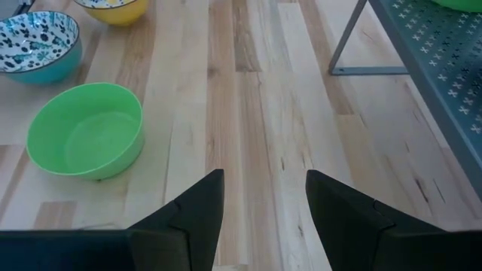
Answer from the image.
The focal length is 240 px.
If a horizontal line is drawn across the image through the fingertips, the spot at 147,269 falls below it.
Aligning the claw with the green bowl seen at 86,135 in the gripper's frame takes 20.7 cm to the left and 4.8 cm down.
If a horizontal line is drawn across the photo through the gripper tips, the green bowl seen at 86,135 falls above it.
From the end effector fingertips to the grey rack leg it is 33.3 cm.
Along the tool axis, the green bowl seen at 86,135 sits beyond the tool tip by 18.9 cm.
